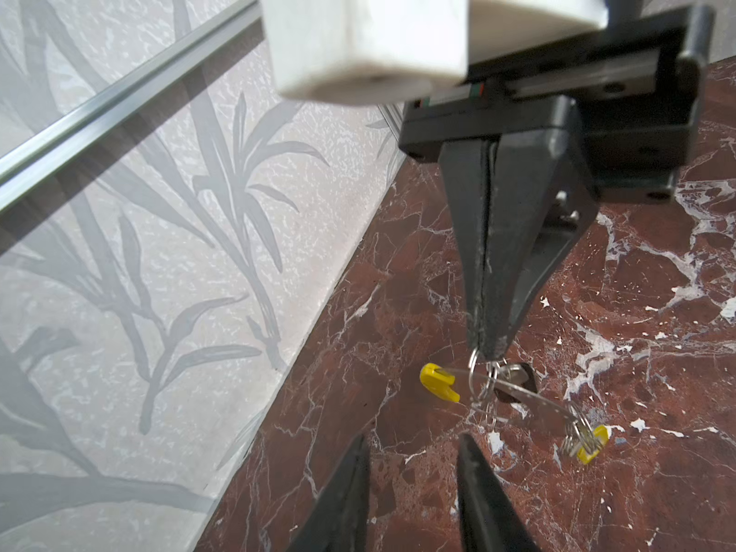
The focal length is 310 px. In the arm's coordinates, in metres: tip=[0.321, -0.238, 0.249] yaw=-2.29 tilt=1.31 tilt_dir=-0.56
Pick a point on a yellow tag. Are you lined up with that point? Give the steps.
Yellow tag: at (592, 444)
Where the gripper would land if it went straight down: (568, 549)
Gap right in the image ≈ 0.043 m
Gap up in the image ≈ 0.062 m
Image right, in the arm's axes = (cos(yaw), sin(yaw)) = (cos(-2.29), sin(-2.29)) = (-0.659, -0.752)
Image up, in the arm's axes = (-sin(yaw), cos(yaw)) = (0.752, -0.659)
Move = gap right · image right + gap up · image up = 0.043 · (-0.659, -0.752) + 0.062 · (0.752, -0.659) = (0.018, -0.073) m
Target = tip + move = (0.321, -0.238) + (0.018, -0.073) = (0.339, -0.311) m
Distance to move = √(0.018² + (-0.073)²) = 0.075 m
Lined up (within 0.02 m)? 0.075 ≥ 0.02, so no
